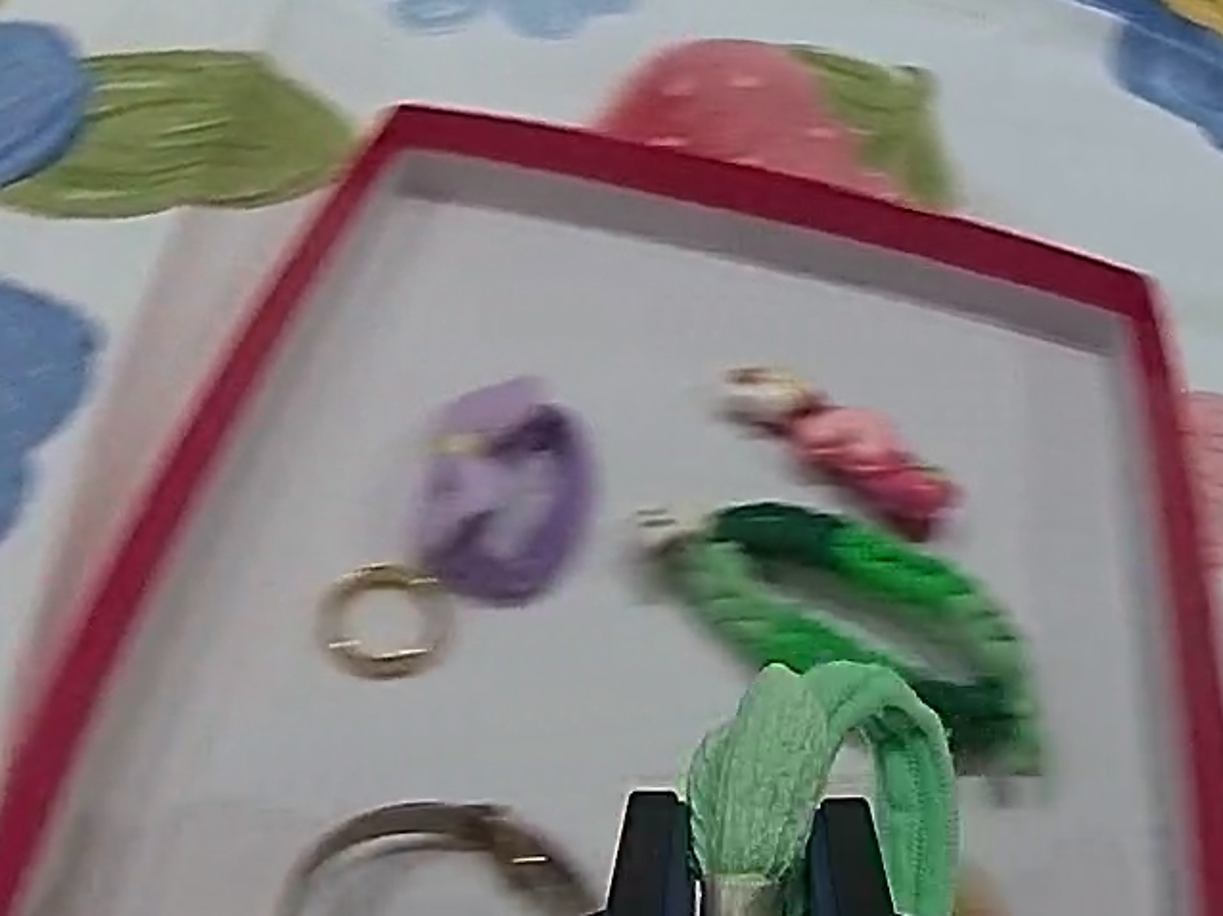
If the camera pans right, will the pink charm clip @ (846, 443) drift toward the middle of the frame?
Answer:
yes
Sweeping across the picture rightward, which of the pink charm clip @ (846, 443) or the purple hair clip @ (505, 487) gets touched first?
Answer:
the purple hair clip
